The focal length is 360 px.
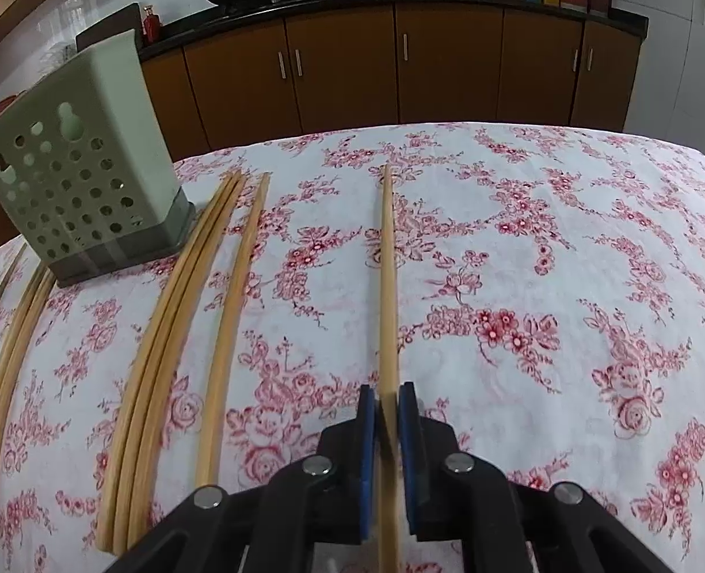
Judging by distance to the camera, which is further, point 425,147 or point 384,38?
point 384,38

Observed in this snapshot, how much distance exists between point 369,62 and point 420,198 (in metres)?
1.158

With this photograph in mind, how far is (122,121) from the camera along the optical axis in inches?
5.75

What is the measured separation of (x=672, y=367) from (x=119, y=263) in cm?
33.1

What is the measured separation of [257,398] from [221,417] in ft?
0.058

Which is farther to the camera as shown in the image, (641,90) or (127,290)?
(641,90)

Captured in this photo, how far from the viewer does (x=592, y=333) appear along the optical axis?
13.4 cm

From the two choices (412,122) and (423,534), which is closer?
(423,534)

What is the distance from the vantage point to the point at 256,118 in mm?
1212

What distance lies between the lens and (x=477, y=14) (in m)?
0.948

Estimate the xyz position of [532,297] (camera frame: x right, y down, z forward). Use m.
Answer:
(0.086, 0.004, 0.154)

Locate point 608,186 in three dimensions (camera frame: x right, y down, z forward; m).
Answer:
(0.202, -0.085, 0.221)

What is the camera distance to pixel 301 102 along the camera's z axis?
1188 millimetres

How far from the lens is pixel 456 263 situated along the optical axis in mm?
175

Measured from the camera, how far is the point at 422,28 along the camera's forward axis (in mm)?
1000

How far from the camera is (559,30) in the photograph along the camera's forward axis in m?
0.954

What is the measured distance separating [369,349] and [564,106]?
162.7cm

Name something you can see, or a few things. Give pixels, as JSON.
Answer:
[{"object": "holder", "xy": [77, 166]}]
